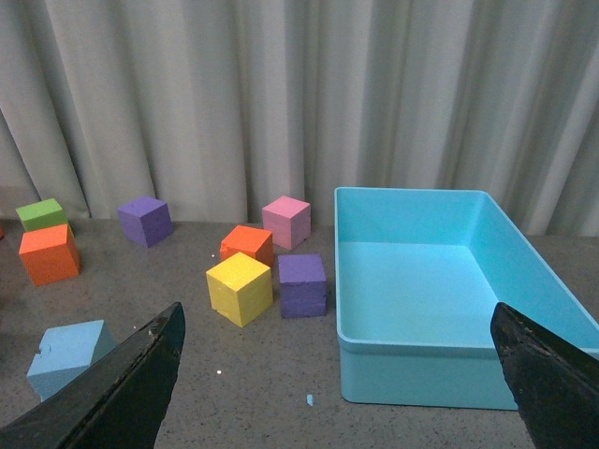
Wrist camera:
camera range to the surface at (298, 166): 66.6 centimetres
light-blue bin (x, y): (412, 355)
